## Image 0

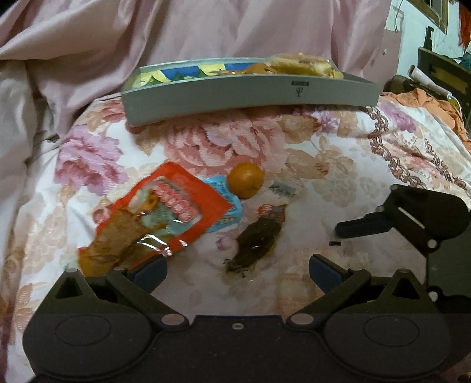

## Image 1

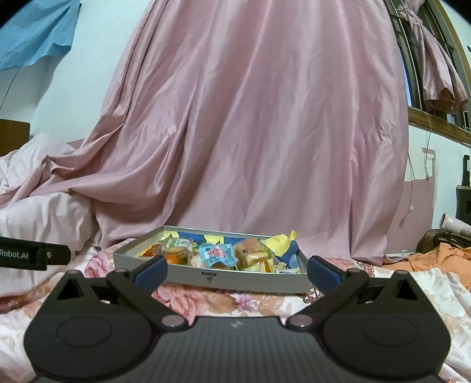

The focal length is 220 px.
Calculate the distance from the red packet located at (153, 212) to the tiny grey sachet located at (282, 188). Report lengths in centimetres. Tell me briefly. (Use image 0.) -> Best guess: 13.6 centimeters.
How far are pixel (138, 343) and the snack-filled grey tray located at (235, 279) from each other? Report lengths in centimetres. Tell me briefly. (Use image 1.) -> 29.0 centimeters
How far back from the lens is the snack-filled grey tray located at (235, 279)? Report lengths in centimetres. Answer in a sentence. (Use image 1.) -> Its depth is about 32.0 centimeters.
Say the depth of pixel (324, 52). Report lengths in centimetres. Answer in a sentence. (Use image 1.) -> That's 53.7 centimeters.
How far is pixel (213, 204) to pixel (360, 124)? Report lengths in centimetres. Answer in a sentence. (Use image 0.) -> They're about 25.9 centimeters apart.
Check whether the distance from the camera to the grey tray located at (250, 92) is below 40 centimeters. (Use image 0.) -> yes
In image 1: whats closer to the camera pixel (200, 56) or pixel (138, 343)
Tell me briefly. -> Closer: pixel (138, 343)
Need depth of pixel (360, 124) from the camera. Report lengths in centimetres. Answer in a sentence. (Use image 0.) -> The camera is 27.6 centimeters from pixel (360, 124).
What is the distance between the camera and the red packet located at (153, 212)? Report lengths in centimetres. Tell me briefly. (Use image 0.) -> Depth: 16.0 centimeters.
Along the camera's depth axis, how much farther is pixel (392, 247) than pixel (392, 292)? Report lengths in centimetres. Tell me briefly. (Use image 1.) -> Roughly 63.4 centimeters.
